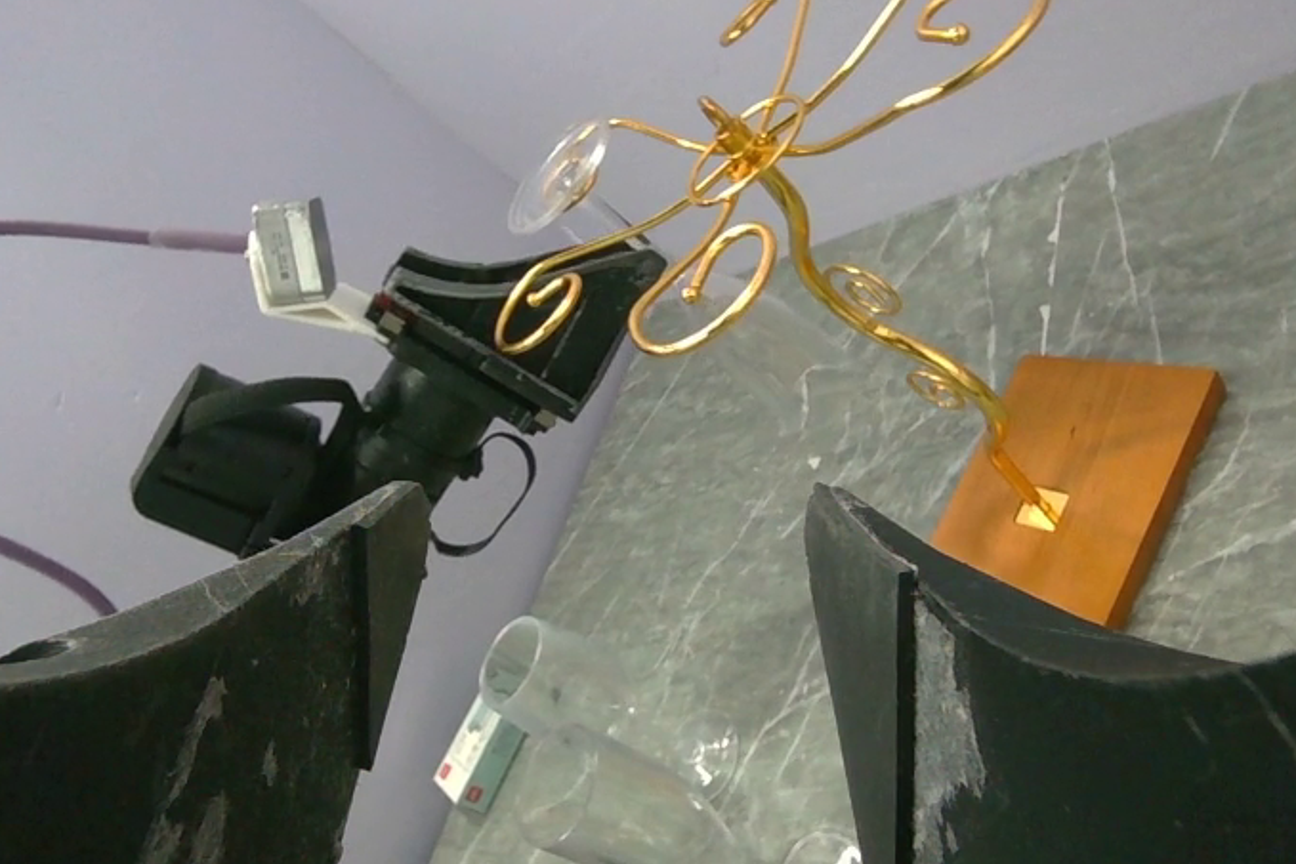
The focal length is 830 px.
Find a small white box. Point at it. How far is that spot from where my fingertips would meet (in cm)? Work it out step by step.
Where the fingertips would meet: at (614, 512), depth ≈ 14.9 cm
Small white box: at (472, 773), depth ≈ 71.8 cm
Forward = object depth - fingertip depth = 71.8 - 14.9 = 56.9 cm
Right of the fingertips ≈ -14.6 cm
Down from the fingertips ≈ 30.0 cm
Distance = √(forward² + right² + down²) = √(56.9² + (-14.6)² + 30.0²) = 66.0 cm
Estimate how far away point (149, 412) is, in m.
0.674
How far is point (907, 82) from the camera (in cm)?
67.0
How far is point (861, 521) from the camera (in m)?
0.119
